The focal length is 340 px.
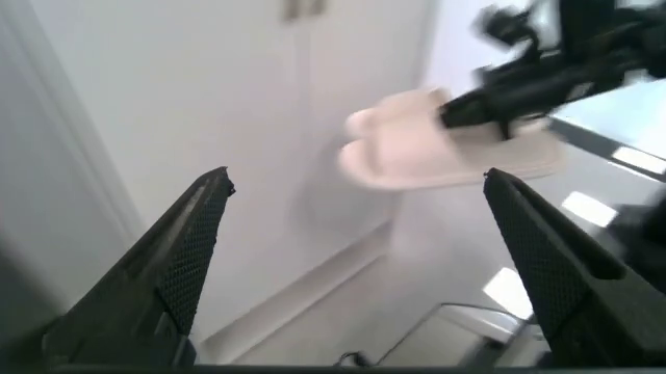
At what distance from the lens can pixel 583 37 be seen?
0.311 metres

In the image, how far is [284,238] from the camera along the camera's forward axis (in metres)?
0.601

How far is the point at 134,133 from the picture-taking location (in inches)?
13.26

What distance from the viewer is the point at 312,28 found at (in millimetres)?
404

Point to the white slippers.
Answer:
(437, 145)

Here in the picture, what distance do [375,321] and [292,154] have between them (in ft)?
1.548

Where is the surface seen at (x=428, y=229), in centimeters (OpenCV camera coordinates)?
(27.2, 10.7, 97.7)

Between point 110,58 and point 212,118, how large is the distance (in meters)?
0.115

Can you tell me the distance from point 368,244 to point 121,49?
714mm

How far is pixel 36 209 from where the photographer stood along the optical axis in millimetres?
542

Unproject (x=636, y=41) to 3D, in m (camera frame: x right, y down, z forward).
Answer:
(0.278, -0.138, 0.311)

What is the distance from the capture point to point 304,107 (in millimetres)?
467

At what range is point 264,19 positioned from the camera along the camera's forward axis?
35.8 cm

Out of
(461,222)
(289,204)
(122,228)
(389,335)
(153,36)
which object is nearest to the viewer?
(153,36)

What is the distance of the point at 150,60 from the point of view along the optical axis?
0.307 m

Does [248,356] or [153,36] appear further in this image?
[248,356]

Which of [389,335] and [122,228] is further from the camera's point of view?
[389,335]

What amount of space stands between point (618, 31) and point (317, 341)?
0.702 meters
